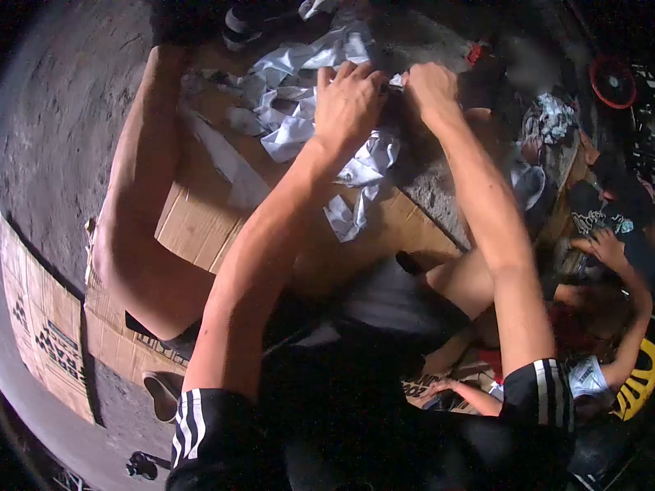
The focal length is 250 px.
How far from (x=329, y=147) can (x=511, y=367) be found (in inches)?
12.83

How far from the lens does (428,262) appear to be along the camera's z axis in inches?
22.96

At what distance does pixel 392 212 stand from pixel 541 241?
2.363 ft

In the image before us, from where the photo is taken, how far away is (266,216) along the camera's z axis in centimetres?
26.5

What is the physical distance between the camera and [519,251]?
237 mm

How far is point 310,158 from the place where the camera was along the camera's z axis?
280 millimetres

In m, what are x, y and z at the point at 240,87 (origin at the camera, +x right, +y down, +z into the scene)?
(-0.168, -0.292, 0.380)

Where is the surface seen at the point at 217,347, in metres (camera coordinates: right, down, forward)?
(-0.105, 0.095, 0.208)

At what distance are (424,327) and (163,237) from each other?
0.577 m

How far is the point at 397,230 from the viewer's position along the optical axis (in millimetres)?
558

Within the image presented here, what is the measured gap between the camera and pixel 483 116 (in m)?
0.436

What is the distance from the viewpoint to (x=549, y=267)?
0.709 m

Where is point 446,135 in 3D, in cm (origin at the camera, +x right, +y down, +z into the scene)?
(15.9, -15.0, 29.0)

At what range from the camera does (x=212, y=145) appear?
1.343 feet

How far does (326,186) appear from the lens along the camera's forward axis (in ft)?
1.632
